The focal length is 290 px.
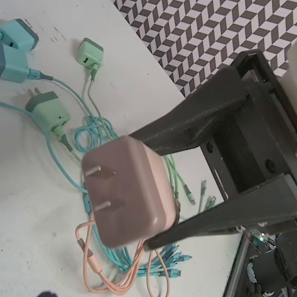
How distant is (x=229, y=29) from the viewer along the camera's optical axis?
713 millimetres

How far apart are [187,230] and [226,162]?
65mm

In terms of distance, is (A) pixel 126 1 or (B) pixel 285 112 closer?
(B) pixel 285 112

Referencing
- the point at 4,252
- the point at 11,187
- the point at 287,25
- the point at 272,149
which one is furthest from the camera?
the point at 287,25

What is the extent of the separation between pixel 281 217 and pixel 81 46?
0.494 m

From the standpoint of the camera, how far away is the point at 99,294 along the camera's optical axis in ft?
1.150

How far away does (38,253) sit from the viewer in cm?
33.2

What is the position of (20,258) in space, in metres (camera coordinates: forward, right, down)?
(0.319, -0.132, 0.109)

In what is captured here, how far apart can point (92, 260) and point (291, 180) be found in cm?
27.3

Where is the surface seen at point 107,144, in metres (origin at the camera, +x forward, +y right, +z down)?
(0.129, -0.017, -0.001)

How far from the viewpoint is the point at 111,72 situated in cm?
60.4

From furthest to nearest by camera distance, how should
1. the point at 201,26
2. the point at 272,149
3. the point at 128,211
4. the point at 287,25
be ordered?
the point at 201,26, the point at 287,25, the point at 272,149, the point at 128,211

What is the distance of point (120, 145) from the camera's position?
0.417 ft

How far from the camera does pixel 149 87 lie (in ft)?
2.208

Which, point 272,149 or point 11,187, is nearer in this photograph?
point 272,149

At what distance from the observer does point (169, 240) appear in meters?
0.142

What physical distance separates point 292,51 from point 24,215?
0.324m

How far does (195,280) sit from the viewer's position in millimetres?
456

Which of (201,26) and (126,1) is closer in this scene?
(201,26)

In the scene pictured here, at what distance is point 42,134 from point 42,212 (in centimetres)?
11.0

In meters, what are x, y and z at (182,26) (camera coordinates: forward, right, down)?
(0.769, 0.101, -0.307)

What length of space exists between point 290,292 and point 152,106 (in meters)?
0.416

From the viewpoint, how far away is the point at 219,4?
0.706m
